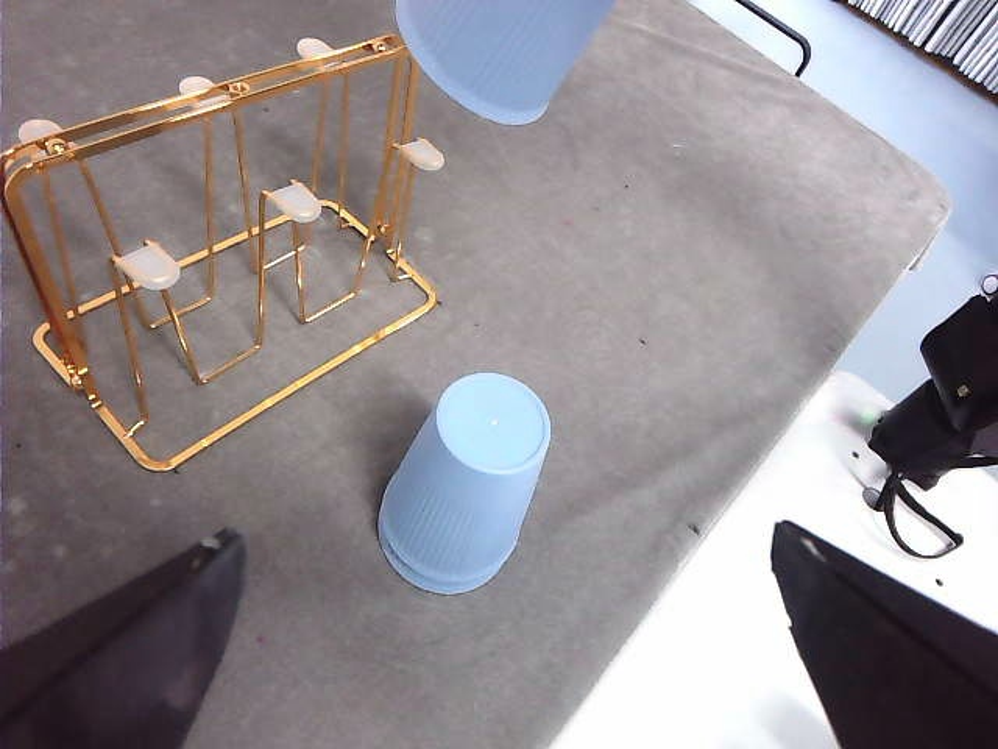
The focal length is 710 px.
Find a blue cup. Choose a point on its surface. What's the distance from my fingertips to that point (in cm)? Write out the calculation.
Where the fingertips would meet: at (516, 545), depth ~ 12.3 cm
Blue cup: at (456, 503), depth ~ 34.5 cm
Forward = object depth - fingertip depth = 34.5 - 12.3 = 22.2 cm
Right of the fingertips ~ -2.8 cm
Down from the fingertips ~ 3.3 cm
Total distance = sqrt(forward**2 + right**2 + down**2) = sqrt(22.2**2 + (-2.8)**2 + 3.3**2) = 22.6 cm
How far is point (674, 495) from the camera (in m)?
0.496
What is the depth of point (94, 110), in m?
0.557
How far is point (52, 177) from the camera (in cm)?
51.0
